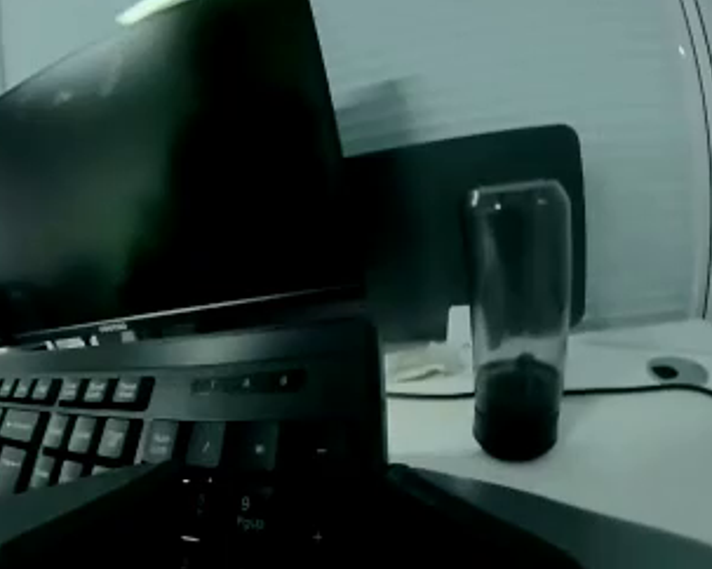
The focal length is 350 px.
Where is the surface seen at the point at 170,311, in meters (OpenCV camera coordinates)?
(-0.214, 0.031, 0.373)

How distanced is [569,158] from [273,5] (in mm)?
359

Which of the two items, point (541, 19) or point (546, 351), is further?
point (541, 19)

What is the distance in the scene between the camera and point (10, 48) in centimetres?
48.9

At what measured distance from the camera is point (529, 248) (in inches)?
8.60

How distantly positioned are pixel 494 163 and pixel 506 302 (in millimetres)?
221

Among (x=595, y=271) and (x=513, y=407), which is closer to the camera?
(x=513, y=407)

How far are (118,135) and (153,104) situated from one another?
56mm

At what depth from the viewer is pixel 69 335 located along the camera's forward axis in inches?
14.88

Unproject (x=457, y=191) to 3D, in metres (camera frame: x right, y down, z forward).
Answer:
(0.118, -0.106, 0.407)

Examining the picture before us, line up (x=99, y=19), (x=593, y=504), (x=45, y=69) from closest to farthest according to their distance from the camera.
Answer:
1. (x=593, y=504)
2. (x=45, y=69)
3. (x=99, y=19)

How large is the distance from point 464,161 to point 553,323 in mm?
233

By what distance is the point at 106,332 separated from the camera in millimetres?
376

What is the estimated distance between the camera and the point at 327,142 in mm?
343

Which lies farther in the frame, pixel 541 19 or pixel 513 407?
pixel 541 19

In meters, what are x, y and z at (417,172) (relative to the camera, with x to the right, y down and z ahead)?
(0.073, -0.129, 0.408)

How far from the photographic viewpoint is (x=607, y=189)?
1.387ft

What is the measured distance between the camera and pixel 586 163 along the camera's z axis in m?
0.420

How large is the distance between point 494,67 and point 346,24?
20.0cm

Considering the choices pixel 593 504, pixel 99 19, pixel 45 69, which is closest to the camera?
pixel 593 504

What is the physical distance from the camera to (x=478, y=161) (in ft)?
1.293

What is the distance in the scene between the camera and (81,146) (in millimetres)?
330

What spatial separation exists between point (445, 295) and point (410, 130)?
21.7 cm
